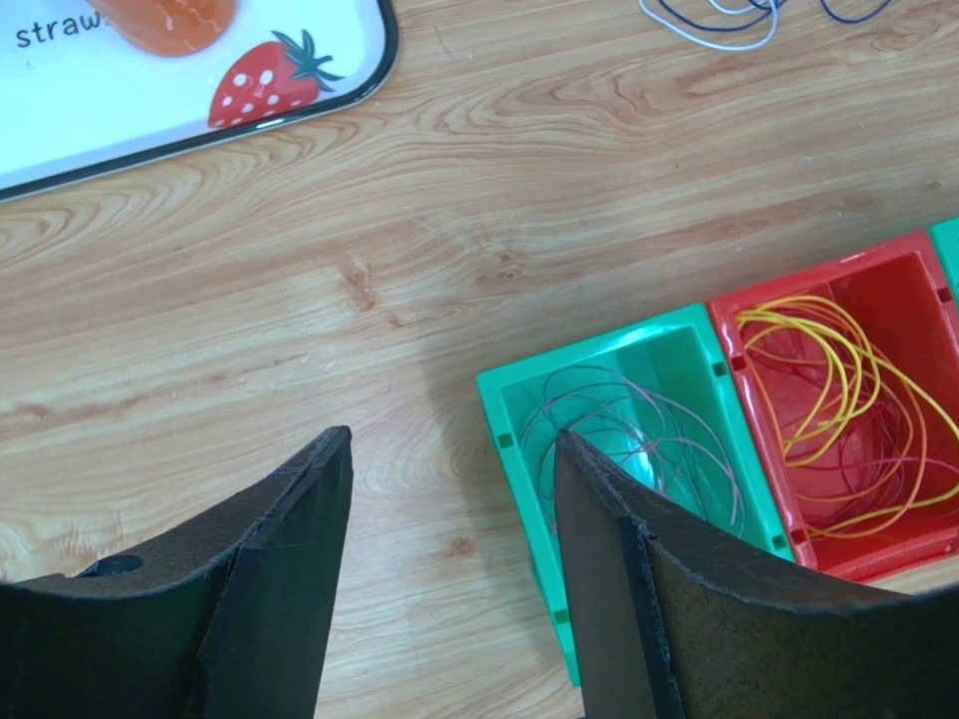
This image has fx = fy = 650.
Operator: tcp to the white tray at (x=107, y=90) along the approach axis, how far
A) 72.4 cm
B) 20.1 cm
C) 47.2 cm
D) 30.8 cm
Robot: D) 30.8 cm
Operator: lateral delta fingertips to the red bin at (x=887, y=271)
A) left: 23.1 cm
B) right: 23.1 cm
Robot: B) right: 23.1 cm
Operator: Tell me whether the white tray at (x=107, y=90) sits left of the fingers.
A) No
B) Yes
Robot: B) Yes
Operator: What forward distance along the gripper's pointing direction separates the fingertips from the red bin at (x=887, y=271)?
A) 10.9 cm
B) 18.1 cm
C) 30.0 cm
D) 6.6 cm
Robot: B) 18.1 cm
